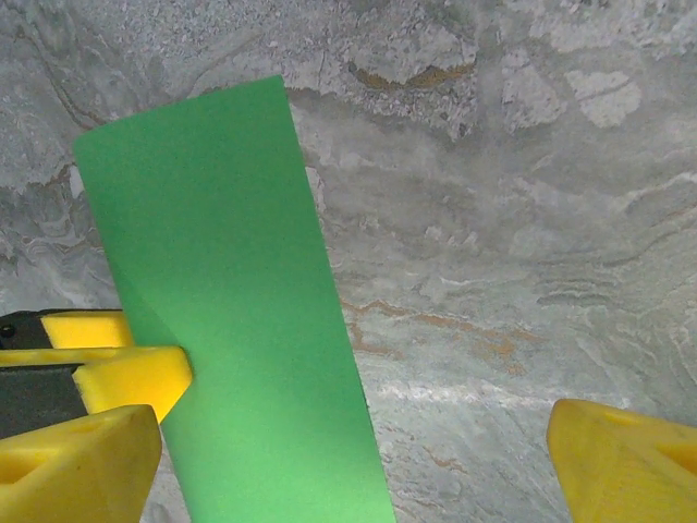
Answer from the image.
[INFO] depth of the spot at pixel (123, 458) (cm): 8.1
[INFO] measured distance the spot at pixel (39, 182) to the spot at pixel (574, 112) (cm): 29.9
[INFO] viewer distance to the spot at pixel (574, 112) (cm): 10.3
